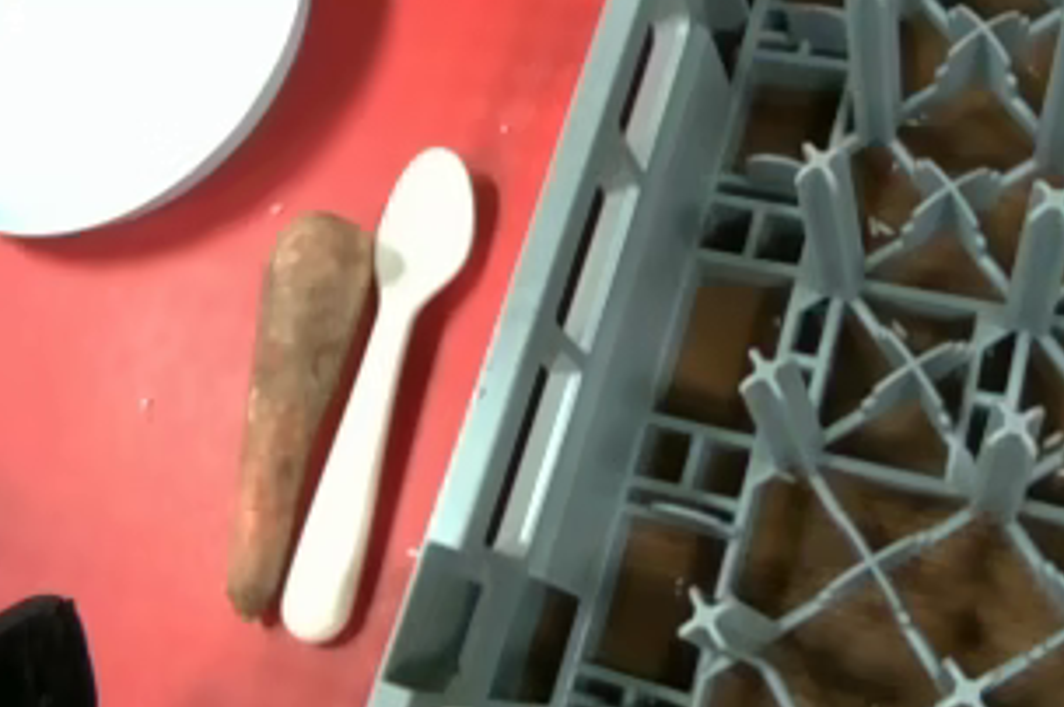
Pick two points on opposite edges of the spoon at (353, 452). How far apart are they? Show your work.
Physical size ≈ 15.8 cm
Endpoints: (295, 633), (451, 154)
Apparent size = √((451 - 295)² + (633 - 154)²) = 504 px
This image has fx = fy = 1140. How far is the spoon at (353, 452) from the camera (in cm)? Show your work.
Distance from the camera = focal length · physical size / apparent size = 1140 · 15.8 / 504 = 35.7 cm
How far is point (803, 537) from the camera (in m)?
0.312
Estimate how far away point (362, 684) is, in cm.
32.9
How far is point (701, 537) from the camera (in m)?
0.318
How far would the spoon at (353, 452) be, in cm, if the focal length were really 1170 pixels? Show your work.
Distance from the camera = focal length · physical size / apparent size = 1170 · 15.8 / 504 = 36.7 cm
